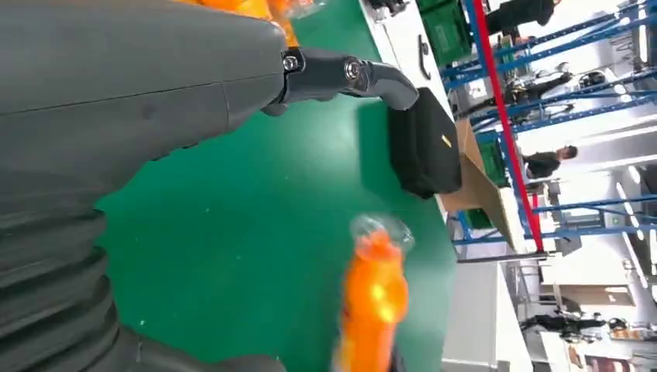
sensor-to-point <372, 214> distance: 632 mm.
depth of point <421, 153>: 697 mm.
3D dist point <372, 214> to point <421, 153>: 179 mm.
